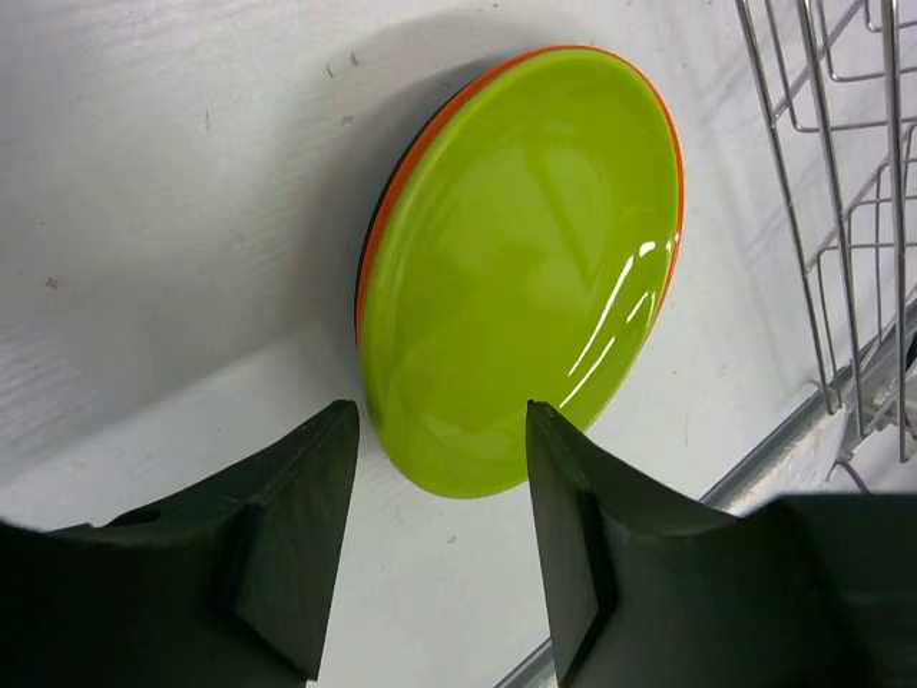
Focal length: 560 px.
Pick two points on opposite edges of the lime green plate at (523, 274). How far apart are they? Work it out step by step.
True span: about 14.7 cm
Edges: (408, 478), (618, 56)
Span in the image = sqrt((618 - 408)^2 + (478 - 56)^2) = 471 px
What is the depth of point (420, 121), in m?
0.171
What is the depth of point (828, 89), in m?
0.295
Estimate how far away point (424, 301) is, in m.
0.180
